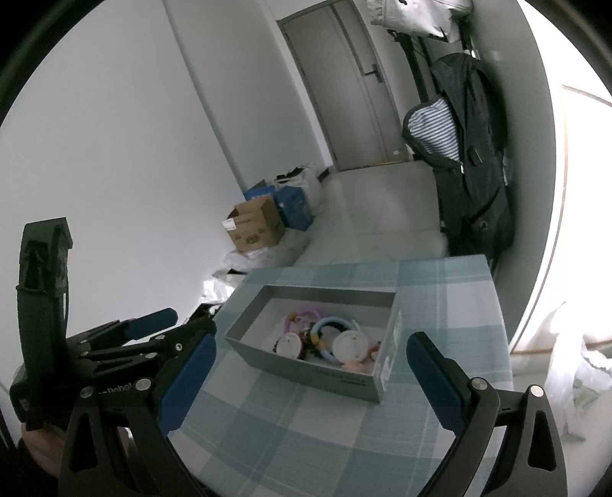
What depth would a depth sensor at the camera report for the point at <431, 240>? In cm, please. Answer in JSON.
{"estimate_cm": 103.0}

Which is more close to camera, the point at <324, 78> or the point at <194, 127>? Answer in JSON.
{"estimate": "point at <194, 127>"}

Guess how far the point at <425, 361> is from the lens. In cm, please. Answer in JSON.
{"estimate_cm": 8.3}

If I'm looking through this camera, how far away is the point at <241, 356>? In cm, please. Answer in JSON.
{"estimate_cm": 27.7}

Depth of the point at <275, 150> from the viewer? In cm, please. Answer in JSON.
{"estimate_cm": 172.9}

